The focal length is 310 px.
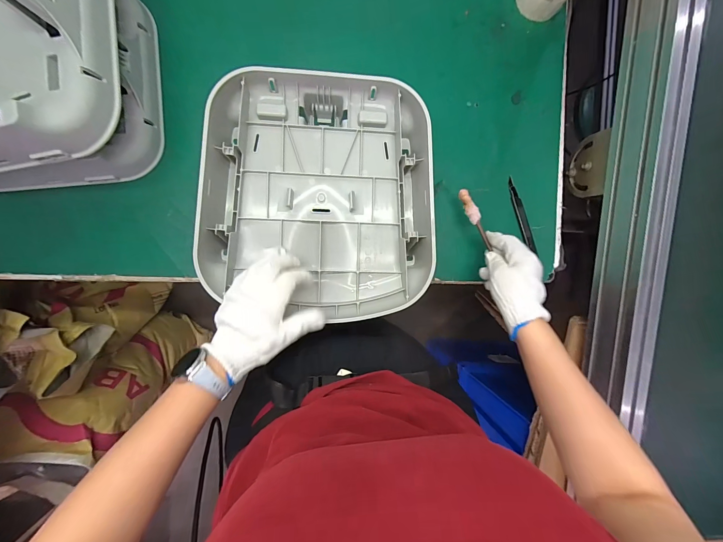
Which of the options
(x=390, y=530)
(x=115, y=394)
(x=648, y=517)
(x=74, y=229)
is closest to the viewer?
(x=390, y=530)

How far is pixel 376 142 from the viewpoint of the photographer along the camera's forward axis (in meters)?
0.461

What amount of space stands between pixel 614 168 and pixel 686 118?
93mm

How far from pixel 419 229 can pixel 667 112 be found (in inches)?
14.23

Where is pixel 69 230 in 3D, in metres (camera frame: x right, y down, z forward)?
(-0.482, -0.067, 0.518)

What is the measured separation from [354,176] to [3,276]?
0.553 meters

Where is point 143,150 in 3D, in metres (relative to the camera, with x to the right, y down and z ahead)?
(-0.327, -0.180, 0.469)

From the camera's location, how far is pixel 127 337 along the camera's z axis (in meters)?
0.932

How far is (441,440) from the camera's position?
199 mm

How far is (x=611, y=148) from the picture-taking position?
0.499 meters

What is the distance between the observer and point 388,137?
46.3cm

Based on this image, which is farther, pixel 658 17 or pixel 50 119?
pixel 658 17

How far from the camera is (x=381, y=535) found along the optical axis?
0.151 m

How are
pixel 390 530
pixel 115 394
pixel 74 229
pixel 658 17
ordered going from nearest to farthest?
pixel 390 530, pixel 658 17, pixel 74 229, pixel 115 394

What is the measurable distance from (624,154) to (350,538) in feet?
1.988

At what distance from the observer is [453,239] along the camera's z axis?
0.557 m

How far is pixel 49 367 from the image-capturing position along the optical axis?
67.1 centimetres

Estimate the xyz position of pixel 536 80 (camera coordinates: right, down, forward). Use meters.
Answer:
(0.308, -0.335, 0.552)

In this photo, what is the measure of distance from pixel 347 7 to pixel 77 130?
1.542ft

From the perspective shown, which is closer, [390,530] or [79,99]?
[390,530]

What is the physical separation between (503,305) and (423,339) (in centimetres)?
105.2

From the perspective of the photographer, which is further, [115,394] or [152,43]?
[115,394]

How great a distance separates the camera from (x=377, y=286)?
1.554ft
